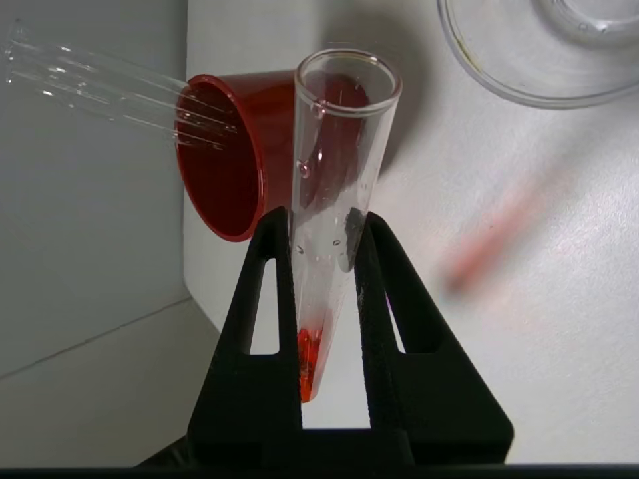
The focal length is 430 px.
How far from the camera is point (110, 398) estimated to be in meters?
0.587

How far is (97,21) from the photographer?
0.317 meters

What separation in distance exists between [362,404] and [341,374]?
1.08 inches

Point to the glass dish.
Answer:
(504, 86)

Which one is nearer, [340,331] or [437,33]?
[437,33]

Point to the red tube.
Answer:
[330, 200]

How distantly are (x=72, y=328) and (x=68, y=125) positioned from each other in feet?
0.808

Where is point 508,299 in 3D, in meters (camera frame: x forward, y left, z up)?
(0.219, -0.092, -0.029)

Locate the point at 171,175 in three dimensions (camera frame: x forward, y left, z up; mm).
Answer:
(445, 158, 68)

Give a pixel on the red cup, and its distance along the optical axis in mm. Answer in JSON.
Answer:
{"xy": [236, 152], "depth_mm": 248}

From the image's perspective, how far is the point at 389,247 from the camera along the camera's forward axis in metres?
0.113

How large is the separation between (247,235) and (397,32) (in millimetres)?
127

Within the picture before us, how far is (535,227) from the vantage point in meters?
0.198

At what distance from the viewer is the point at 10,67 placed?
29.4 centimetres

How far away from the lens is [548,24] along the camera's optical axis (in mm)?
169

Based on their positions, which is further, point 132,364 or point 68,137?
point 132,364

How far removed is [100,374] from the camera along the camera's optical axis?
0.545 metres

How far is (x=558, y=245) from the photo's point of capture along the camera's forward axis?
0.634 ft

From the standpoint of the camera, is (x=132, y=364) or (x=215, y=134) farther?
(x=132, y=364)

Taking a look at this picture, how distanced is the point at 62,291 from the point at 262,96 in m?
0.365
